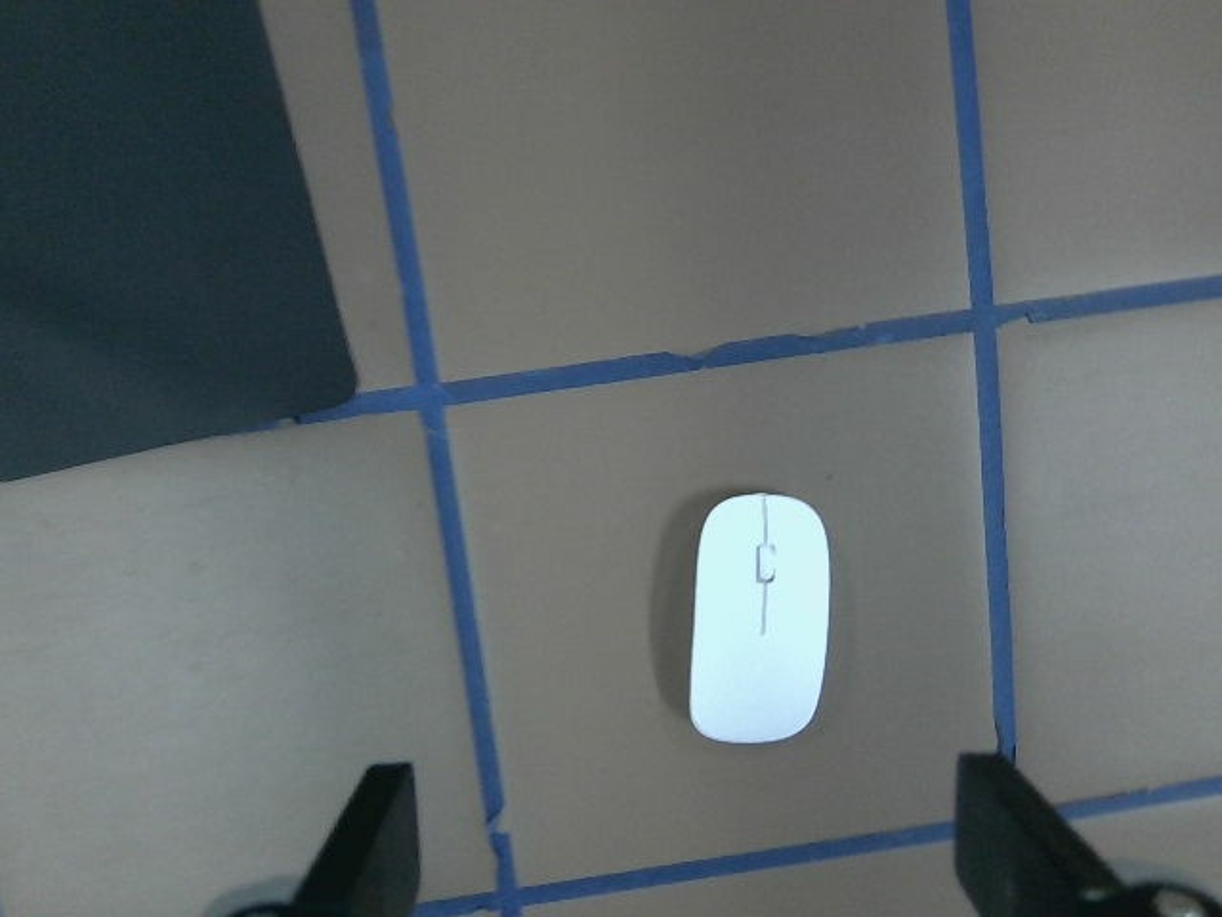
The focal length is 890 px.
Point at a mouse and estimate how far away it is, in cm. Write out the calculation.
Position in the image: (760, 554)
Opposite edges: (754, 741), (767, 493)
Size in the image = √((767 − 754)² + (741 − 493)²) = 248 px
True size ≈ 11.4 cm
Distance from the camera = focal length × true size ÷ size in the image = 890 × 11.4 ÷ 248 = 40.9 cm
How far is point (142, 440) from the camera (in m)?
0.370
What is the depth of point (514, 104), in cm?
35.7
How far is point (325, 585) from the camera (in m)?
0.388
